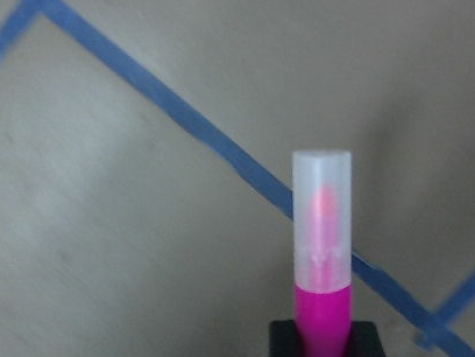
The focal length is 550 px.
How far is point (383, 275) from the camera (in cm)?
25.0
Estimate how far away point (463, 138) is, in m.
0.24
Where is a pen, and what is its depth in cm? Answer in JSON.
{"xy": [321, 208], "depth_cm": 14.6}
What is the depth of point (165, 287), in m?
0.25
